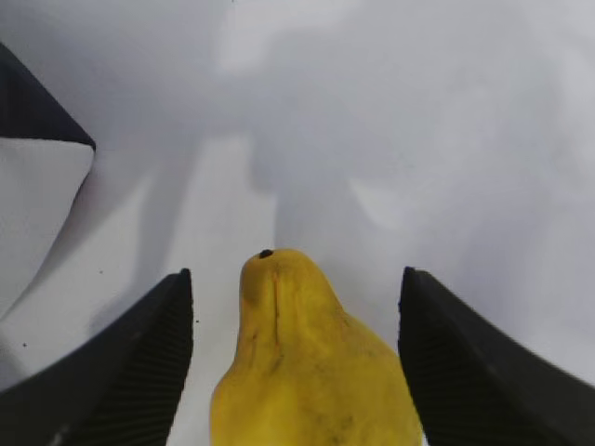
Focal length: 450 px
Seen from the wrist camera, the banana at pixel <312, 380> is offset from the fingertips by 0.5 centimetres right.
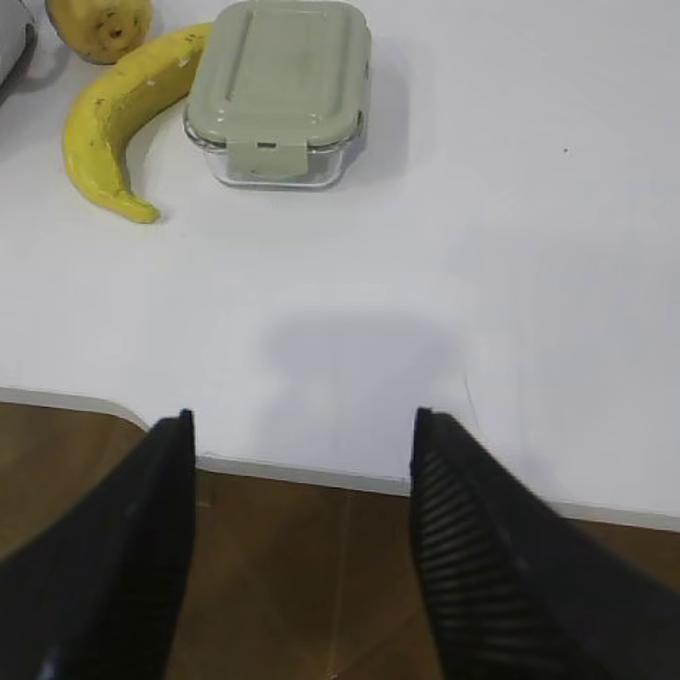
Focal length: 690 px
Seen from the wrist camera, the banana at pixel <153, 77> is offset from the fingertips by 9.1 centimetres left.
